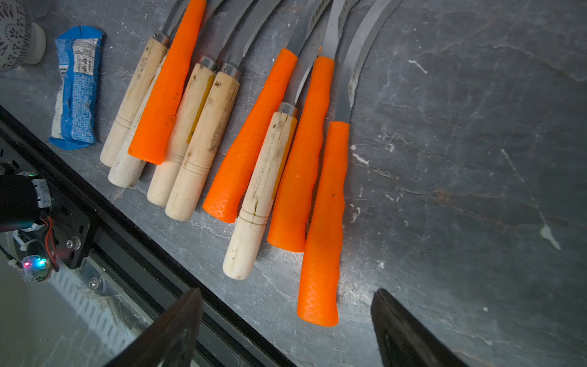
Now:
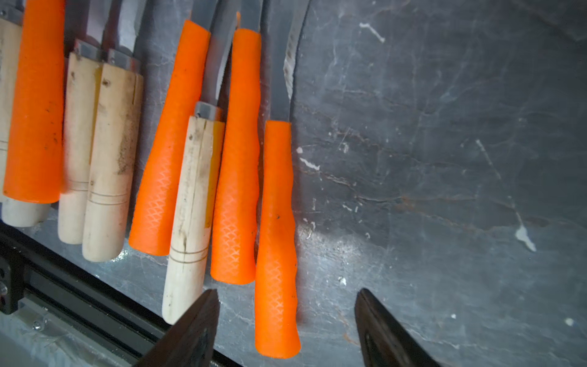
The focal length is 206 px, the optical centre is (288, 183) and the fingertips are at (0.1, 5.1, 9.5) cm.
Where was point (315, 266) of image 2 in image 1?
[356, 248]
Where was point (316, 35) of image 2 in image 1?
[375, 65]
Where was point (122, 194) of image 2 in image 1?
[206, 167]
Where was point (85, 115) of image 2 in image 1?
[194, 106]
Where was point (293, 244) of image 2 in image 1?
[341, 222]
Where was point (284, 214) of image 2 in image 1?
[337, 193]
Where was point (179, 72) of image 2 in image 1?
[272, 81]
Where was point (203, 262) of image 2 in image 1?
[264, 228]
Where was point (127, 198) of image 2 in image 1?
[207, 173]
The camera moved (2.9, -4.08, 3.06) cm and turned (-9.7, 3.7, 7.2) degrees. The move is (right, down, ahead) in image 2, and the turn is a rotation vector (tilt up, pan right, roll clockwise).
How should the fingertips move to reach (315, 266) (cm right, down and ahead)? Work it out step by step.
In image 1: (356, 248)
Lens distortion: small
With the camera's turn undone = (356, 248) rotated by (9.7, -3.7, -7.2) degrees = (345, 203)
Disparity in y = 203 - 266 = -63 px
Pixels from centre = 203 - 183 = 20 px
Depth = (focal length · move down - pixels from centre · move ahead) / disparity = (206 · (-4.08) - 20 · 3.06) / (-63) = (-840.48 - 61.2) / (-63) = -901.68 / (-63) = 14.3 cm
Right of the camera ≈ 1.9 cm
Down from the camera ≈ 5.4 cm
From the fingertips = (right, down, depth) - fingertips = (1.9, 5.4, 14.3) - (0.1, 5.1, 9.5) = (1.8, 0.3, 4.8) cm
Between the fingers? no
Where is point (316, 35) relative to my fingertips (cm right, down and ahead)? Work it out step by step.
In image 1: (375, 65)
Lens distortion: small
With the camera's turn undone = (375, 65) rotated by (9.7, -3.7, -7.2) degrees = (350, 6)
Disparity in x = 350 - 316 = 34 px
Pixels from centre = 350 - 288 = 62 px
Depth = (focal length · move right - pixels from centre · move ahead) / disparity = (206 · 2.9 - 62 · 3.06) / 34 = (597.4 - 189.72) / 34 = 407.68 / 34 = 12.0 cm
Right of the camera ≈ 1.6 cm
Down from the camera ≈ -8.1 cm
From the fingertips = (right, down, depth) - fingertips = (1.6, -8.1, 12.0) - (0.1, 5.1, 9.5) = (1.5, -13.2, 2.5) cm
Between the fingers? no
